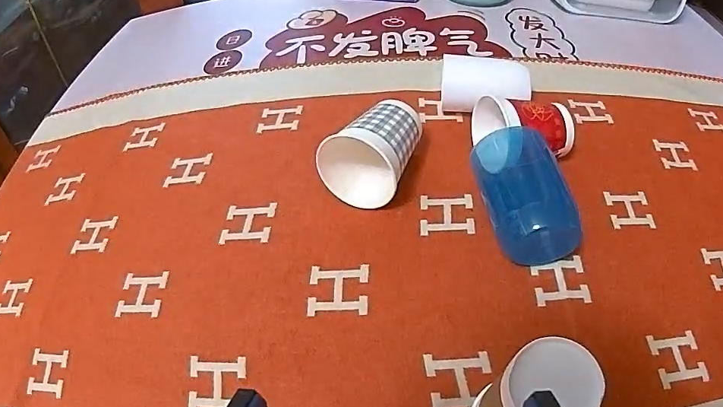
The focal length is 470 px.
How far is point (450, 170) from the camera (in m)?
0.436
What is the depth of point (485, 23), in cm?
62.6
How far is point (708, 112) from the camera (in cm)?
50.7
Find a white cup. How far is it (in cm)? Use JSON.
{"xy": [360, 163], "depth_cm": 38.8}
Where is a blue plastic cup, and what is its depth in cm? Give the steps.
Location: (524, 191)
Opposite edges: (487, 209), (564, 182)
Span in the image = sqrt((564 - 487)**2 + (209 - 182)**2) = 82 px
Actual span ~ 6.5 cm
Distance from the camera = focal length * actual span / span in the image = 470 * 6.5 / 82 = 37.3 cm
